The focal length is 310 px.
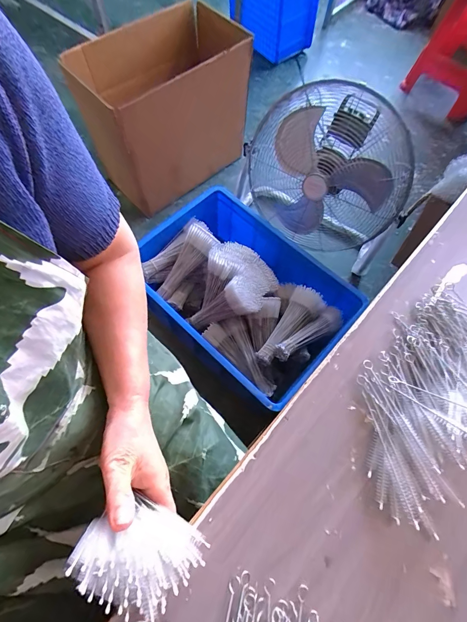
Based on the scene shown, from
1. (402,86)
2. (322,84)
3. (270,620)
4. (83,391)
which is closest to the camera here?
(270,620)

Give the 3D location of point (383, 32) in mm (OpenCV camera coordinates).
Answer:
(615, -1143, 1281)

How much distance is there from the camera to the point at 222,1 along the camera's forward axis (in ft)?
6.54

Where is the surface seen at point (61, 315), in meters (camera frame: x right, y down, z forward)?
(-0.135, 0.003, 0.244)

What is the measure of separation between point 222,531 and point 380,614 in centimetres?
14.3

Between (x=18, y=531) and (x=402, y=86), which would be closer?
(x=18, y=531)

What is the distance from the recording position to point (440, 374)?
1.045 feet

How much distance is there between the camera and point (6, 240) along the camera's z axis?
0.18 meters

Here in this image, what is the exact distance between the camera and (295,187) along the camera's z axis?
1.00m

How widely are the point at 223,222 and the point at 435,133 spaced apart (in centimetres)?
94.3

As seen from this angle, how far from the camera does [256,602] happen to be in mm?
254

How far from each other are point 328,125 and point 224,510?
1031 mm

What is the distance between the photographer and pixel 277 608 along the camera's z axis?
0.829 feet

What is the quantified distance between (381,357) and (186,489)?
26.5 centimetres

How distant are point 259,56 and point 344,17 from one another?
0.48 m

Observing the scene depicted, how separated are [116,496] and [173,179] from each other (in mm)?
1539

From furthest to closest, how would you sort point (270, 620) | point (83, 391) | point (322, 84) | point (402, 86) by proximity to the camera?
point (402, 86)
point (322, 84)
point (83, 391)
point (270, 620)

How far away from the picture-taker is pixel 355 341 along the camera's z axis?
0.35 meters

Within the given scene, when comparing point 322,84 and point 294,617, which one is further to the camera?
point 322,84

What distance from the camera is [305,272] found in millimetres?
926

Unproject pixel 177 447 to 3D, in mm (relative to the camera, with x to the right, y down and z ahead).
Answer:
(-67, 163, 372)

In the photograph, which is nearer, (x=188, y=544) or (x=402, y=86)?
(x=188, y=544)

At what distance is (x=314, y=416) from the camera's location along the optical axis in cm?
31.7
